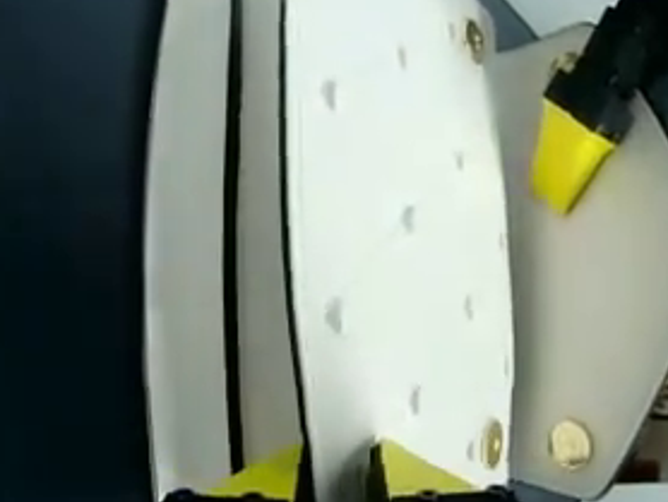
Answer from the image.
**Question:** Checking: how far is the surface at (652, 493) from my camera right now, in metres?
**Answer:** around 0.499 m

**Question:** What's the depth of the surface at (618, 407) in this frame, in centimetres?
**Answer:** around 15.1 cm

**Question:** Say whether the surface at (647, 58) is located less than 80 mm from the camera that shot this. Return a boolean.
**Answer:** false

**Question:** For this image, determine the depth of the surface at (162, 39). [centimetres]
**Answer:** around 13.7 cm

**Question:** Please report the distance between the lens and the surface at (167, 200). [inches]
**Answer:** around 5.3 in

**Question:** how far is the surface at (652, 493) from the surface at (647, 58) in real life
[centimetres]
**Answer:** around 59.2 cm

